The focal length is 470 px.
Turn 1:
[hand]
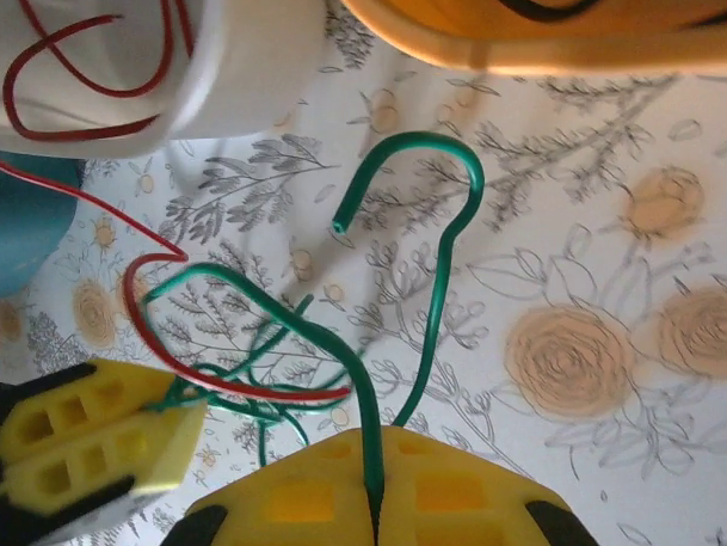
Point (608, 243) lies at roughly 139 millimeters from the camera.
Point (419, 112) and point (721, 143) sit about 87 millimeters from each other.
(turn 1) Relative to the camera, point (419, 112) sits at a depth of 159 millimeters.
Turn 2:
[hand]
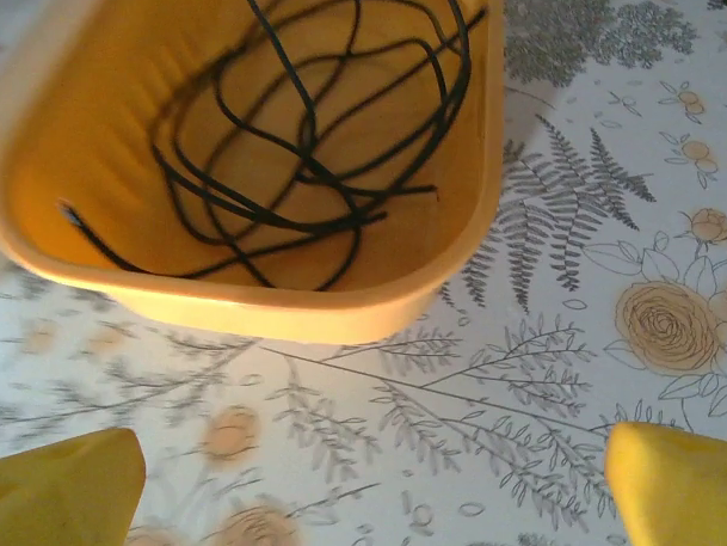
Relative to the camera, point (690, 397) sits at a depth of 170 millimeters.
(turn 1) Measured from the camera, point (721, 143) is 121 millimeters away.
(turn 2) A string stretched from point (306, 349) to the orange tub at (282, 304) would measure 66 millimeters.
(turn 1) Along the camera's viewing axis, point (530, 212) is 148 millimeters out.
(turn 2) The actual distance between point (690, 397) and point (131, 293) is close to 195 millimeters.
